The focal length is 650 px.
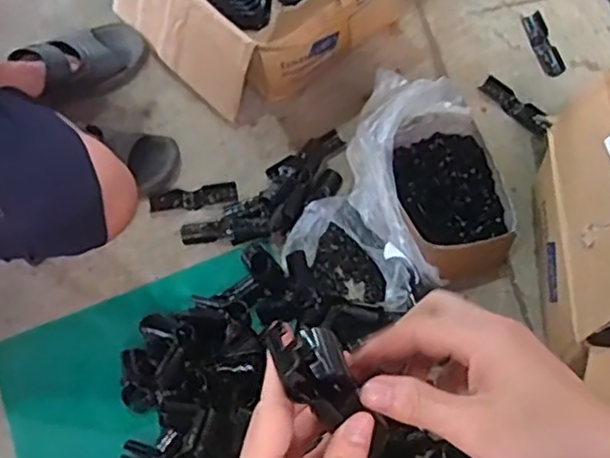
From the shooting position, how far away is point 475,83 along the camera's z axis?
1060mm

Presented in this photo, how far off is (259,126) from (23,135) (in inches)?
18.95

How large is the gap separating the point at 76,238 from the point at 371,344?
1.284 ft

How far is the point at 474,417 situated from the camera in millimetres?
304

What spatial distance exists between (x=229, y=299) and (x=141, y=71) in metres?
0.430

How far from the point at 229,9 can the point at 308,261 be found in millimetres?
399

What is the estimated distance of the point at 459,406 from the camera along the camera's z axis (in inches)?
12.10

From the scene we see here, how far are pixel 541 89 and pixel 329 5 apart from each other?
1.171ft

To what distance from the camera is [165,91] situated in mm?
1099

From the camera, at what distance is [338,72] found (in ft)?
3.572

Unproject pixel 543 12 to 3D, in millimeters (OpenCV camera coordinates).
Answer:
(391, -347, 1080)

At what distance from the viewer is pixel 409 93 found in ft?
2.993

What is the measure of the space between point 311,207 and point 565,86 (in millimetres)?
464

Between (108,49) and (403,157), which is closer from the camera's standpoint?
(403,157)

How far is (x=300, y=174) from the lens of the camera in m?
0.977

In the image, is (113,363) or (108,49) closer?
(113,363)

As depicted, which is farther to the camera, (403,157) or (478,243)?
(403,157)

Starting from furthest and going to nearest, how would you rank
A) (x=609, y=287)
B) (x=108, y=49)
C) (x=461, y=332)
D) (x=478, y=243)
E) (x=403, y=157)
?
(x=108, y=49)
(x=403, y=157)
(x=478, y=243)
(x=609, y=287)
(x=461, y=332)

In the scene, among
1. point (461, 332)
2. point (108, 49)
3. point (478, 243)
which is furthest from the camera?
point (108, 49)

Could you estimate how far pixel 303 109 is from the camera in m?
1.075

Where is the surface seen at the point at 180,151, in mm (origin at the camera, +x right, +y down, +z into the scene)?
(-187, -115, 1072)

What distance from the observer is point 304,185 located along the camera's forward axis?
0.970 meters

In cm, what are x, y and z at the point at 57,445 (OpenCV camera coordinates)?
(-31.8, 28.3, 85.9)
